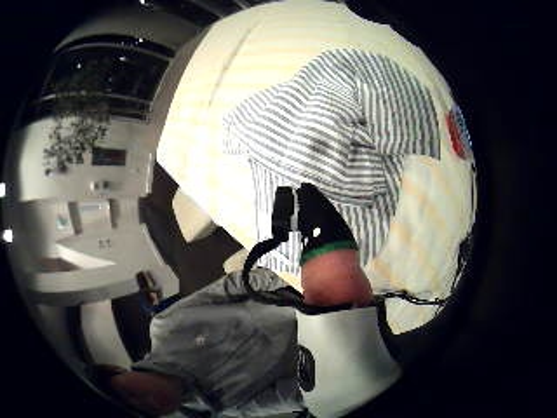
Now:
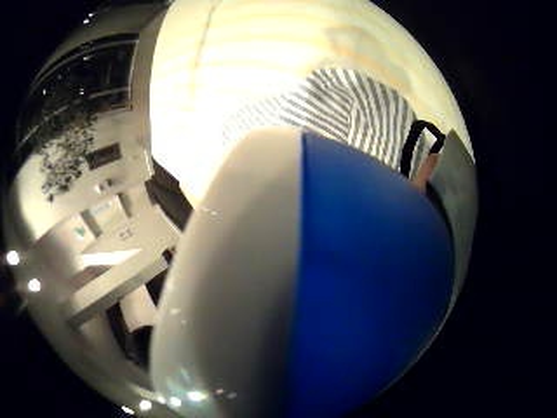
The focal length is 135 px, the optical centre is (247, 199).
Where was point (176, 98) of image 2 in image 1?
[199, 96]
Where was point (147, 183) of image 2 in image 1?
[140, 200]
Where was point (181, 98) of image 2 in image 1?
[204, 96]
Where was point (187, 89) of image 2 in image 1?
[211, 88]
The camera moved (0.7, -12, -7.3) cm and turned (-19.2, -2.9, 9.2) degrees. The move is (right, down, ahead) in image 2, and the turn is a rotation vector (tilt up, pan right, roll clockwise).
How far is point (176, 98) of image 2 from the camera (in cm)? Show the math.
Match in image 1: (199, 96)
Lens distortion: too large to triangulate
Depth: about 33.6 cm
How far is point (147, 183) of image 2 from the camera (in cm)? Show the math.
Match in image 1: (140, 200)
Lens distortion: too large to triangulate
Depth: about 280.6 cm
